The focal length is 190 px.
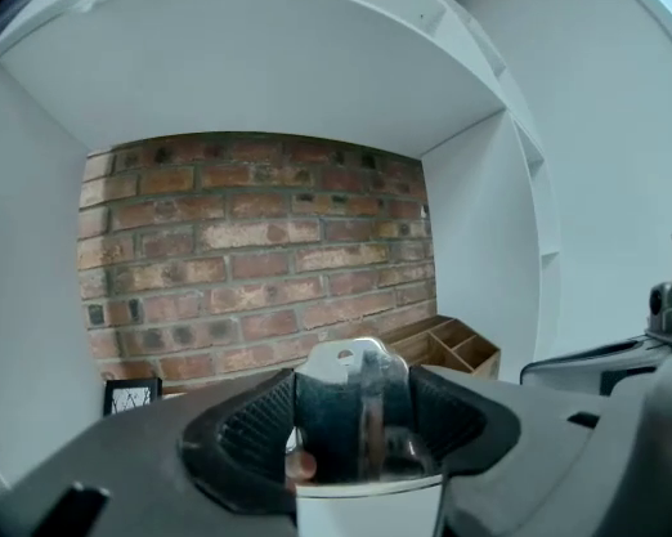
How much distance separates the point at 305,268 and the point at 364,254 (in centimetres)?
14.2

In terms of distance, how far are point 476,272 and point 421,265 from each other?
0.20m

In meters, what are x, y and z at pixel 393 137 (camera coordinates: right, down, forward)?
(0.112, -0.269, 0.344)

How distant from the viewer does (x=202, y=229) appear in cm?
32.0

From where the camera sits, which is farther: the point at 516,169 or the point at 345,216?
the point at 345,216

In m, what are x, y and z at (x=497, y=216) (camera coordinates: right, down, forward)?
(0.282, -0.094, 0.273)

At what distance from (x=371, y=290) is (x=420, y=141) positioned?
0.35m

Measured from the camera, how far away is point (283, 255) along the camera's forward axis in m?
0.38

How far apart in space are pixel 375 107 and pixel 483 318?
0.43m

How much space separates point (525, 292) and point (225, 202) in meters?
0.55

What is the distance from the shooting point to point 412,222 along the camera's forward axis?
1.656 ft

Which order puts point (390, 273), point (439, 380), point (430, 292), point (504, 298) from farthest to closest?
point (430, 292), point (390, 273), point (504, 298), point (439, 380)

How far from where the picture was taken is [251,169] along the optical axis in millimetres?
352

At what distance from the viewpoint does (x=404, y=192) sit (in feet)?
1.63

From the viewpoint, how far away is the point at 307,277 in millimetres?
393

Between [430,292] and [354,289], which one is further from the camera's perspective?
[430,292]

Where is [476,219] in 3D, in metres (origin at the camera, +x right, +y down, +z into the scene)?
(0.267, -0.096, 0.312)

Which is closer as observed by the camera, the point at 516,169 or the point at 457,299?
the point at 516,169

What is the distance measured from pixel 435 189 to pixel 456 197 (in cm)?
6.0

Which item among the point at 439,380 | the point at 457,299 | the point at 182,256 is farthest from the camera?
the point at 457,299

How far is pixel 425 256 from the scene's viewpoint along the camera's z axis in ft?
1.71

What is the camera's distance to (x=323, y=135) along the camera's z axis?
33.2 cm

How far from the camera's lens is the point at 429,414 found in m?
0.07
